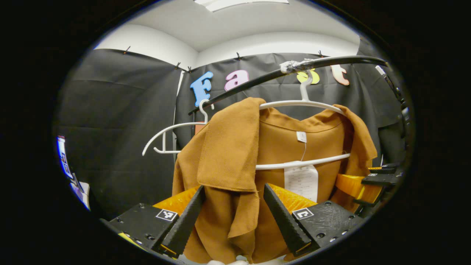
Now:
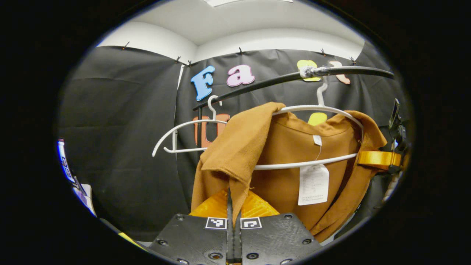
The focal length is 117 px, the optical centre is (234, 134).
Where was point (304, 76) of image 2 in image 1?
[285, 72]
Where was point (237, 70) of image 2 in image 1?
[235, 76]
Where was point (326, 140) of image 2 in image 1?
[313, 137]
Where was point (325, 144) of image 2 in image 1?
[311, 141]
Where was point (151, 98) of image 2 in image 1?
[151, 103]
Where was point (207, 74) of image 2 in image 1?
[206, 80]
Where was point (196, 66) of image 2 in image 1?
[195, 72]
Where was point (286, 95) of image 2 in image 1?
[283, 99]
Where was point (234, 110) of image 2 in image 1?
hidden
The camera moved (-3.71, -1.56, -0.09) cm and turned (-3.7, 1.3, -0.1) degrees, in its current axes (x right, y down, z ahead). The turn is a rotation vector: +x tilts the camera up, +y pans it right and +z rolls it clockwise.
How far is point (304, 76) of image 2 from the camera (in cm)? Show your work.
Same point in image 1: (285, 72)
Lens distortion: too large to triangulate
Depth ≈ 15.0 cm
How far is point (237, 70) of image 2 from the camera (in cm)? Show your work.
Same point in image 1: (235, 76)
Lens distortion: too large to triangulate
Depth ≈ 82.3 cm
